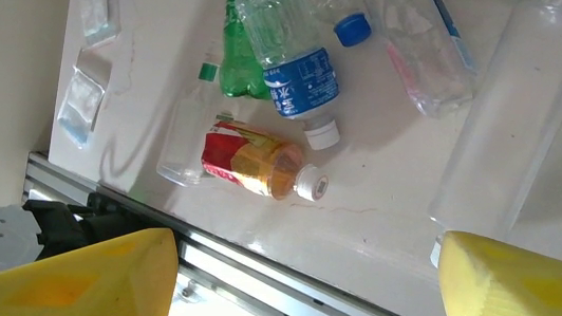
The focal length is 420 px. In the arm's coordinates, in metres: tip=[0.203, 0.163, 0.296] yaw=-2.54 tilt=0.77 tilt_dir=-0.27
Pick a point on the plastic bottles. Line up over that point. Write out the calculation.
Plastic bottles: at (320, 6)
Going straight down, the gripper lands at: (481, 177)
Offset right in the image: about -0.134 m
Offset up in the image: about 0.148 m
Image right, in the arm's axes = (cos(yaw), sin(yaw)) = (cos(-2.54), sin(-2.54)) = (-0.824, -0.566)
Image up, in the arm's axes = (-sin(yaw), cos(yaw)) = (0.566, -0.824)
Move = offset right * image right + offset up * image up = -0.134 * (-0.824, -0.566) + 0.148 * (0.566, -0.824) = (0.194, -0.046) m
Target = tip + move = (0.203, 0.163) + (0.194, -0.046) = (0.397, 0.117) m
Distance to move = sqrt(0.194^2 + (-0.046)^2) = 0.199 m
Lined up before moving (within 0.02 m)? 0.199 >= 0.02, so no
